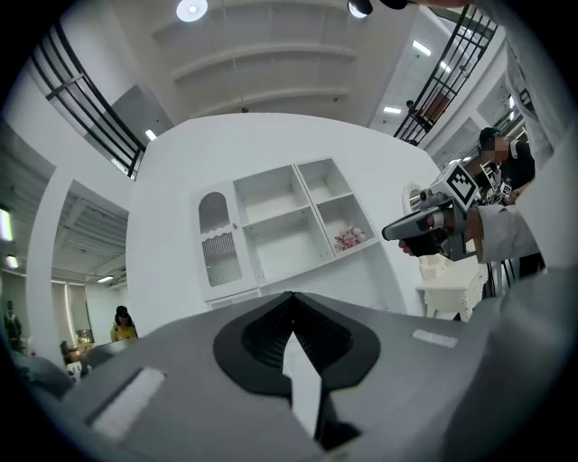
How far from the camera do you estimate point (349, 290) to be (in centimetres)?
83.2

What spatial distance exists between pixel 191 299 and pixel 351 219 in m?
1.251

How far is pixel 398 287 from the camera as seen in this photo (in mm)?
614

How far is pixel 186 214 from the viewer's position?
3.130 feet

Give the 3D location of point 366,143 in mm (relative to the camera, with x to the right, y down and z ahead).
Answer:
(835, -953, 1265)

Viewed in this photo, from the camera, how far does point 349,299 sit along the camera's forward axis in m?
0.814

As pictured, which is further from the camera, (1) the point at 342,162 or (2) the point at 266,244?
(1) the point at 342,162

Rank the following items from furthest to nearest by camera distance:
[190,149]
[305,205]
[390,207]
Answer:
1. [190,149]
2. [390,207]
3. [305,205]

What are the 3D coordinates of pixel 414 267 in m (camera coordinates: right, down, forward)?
(1.024, 0.321, 0.878)

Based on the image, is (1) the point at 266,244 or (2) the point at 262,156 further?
(2) the point at 262,156

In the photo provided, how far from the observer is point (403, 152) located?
1.281m

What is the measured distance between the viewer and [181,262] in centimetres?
84.5

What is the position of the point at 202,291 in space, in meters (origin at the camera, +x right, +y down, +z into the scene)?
(-0.440, 0.314, 0.573)

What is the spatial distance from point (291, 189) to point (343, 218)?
456 millimetres

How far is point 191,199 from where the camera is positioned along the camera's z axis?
723 millimetres

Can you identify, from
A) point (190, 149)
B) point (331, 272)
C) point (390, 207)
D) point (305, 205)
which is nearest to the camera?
point (305, 205)

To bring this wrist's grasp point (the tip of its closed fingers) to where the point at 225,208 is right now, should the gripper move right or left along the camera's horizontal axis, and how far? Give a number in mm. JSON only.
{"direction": "left", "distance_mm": 376}

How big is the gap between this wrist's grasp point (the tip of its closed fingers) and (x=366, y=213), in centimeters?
76.4

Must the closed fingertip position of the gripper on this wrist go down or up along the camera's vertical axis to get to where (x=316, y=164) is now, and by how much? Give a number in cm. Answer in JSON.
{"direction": "up", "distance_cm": 49.5}

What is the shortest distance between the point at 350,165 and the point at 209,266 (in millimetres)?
1348

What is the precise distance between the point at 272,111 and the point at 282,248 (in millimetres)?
4110

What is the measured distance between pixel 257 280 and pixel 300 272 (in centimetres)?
21.2

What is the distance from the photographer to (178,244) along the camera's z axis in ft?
2.896

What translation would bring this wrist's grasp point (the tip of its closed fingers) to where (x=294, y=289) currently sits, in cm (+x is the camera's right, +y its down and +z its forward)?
(1.5, 33.5, 72.3)

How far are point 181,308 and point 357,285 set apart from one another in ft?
4.169

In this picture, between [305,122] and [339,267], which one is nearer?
[339,267]

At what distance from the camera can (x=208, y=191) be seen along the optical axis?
739 millimetres
